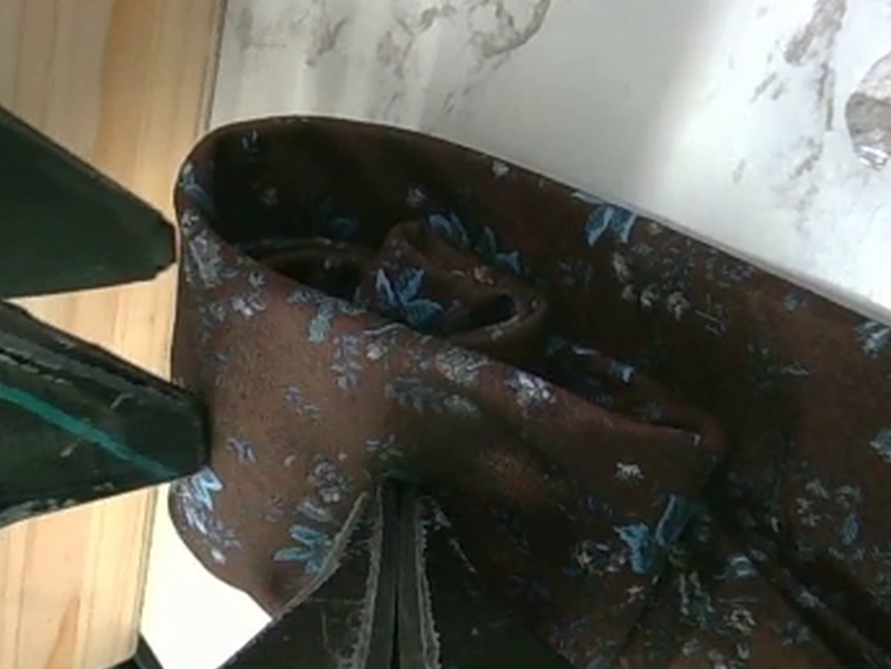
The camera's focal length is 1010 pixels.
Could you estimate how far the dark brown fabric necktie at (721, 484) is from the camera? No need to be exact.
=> 6 inches
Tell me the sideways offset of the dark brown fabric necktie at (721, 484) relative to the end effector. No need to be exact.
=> right by 2 inches
